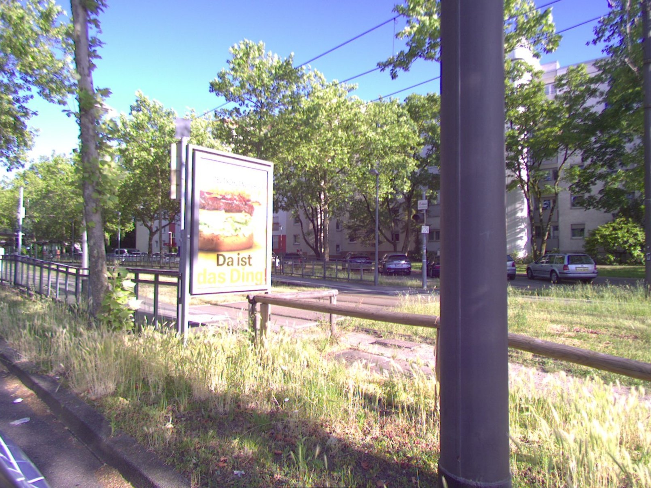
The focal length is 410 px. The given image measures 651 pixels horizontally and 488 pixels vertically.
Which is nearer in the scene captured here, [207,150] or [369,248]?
[207,150]

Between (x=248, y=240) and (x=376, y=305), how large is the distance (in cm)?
577

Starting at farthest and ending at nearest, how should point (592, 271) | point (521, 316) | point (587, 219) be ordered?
point (587, 219)
point (592, 271)
point (521, 316)

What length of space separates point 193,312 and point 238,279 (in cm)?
386

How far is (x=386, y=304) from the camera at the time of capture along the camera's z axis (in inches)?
433

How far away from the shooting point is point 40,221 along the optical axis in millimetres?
65043

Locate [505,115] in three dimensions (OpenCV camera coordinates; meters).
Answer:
(0.85, -0.59, 1.91)

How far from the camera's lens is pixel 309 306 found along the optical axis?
34.5 ft

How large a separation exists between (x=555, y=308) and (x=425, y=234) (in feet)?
124

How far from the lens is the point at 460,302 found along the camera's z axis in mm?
10998

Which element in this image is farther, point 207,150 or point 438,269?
point 438,269

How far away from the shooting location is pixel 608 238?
106 ft

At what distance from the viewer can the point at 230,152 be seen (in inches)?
228

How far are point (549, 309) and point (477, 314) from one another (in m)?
2.48

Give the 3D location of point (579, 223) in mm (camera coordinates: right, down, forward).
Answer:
(23624, -1881, 37796)

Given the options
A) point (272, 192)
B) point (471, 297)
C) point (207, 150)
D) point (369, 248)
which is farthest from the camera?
point (369, 248)

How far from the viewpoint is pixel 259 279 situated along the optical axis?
6.12 m

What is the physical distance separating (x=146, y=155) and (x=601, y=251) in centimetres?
3912

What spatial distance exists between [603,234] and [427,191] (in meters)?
15.4

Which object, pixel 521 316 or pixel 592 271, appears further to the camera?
pixel 592 271

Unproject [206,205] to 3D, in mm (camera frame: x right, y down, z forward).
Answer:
(-1605, -504, 5463)

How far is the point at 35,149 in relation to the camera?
79.5 ft

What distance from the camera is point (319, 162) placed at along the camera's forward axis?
26685mm
